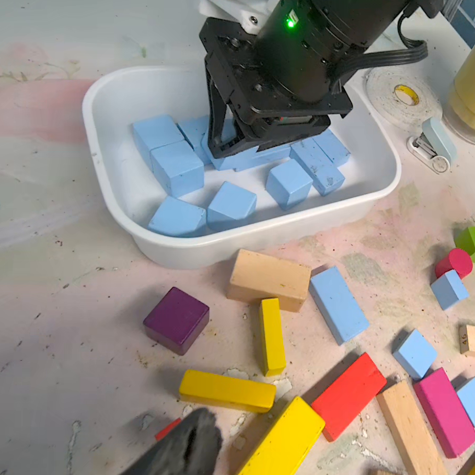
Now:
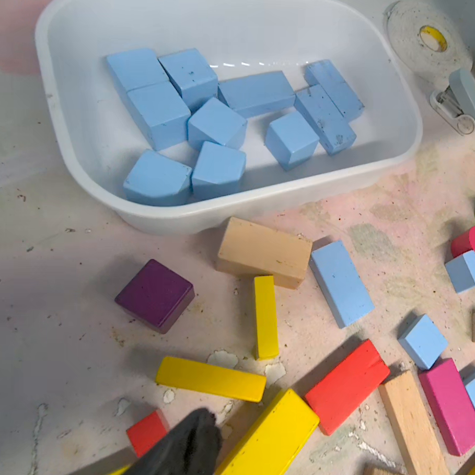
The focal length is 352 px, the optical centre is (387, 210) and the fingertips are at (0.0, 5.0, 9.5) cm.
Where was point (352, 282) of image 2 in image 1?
[348, 304]
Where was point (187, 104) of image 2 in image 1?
[201, 158]
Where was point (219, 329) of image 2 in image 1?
[231, 350]
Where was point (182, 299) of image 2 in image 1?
[200, 321]
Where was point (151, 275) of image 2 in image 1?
[173, 300]
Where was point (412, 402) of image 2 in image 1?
[409, 408]
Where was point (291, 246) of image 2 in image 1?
[293, 271]
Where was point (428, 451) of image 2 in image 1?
[427, 453]
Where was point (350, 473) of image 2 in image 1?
out of view
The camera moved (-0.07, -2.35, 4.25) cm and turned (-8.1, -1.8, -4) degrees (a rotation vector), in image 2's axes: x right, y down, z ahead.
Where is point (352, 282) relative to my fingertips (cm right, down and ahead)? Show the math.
Match in image 1: (348, 304)
Lens distortion: small, but non-square pixels can throw off triangulation
Estimated depth ≈ 27.7 cm
Right of the camera ≈ -2.7 cm
Down from the camera ≈ 5.3 cm
Offset = (right, down, depth) - fingertips = (-2.7, 5.3, 27.7) - (0.0, 5.0, 9.5) = (-2.7, 0.3, 18.2) cm
Would the fingertips close on that exact spot? no
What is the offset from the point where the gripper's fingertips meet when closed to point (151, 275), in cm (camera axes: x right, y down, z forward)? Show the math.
Match in image 1: (173, 300)
Lens distortion: small
With the camera's turn undone = (173, 300) rotated by (8.1, 1.8, 4) degrees = (189, 233)
Parallax in y = 233 - 275 = -42 px
Pixels from centre = 233 - 210 = 23 px
Depth = (focal length × move down - pixels from centre × move ahead) / parallax = (352 × (-2.35) - 23 × 4.25) / (-42) = (-827.2 - 97.75) / (-42) = -924.95 / (-42) = 22.0 cm
Right of the camera ≈ -14.8 cm
Down from the camera ≈ 3.7 cm
Offset = (right, down, depth) - fingertips = (-14.8, 3.7, 22.0) - (0.0, 5.0, 9.5) = (-14.8, -1.3, 12.5) cm
Would the fingertips close on that exact spot? no
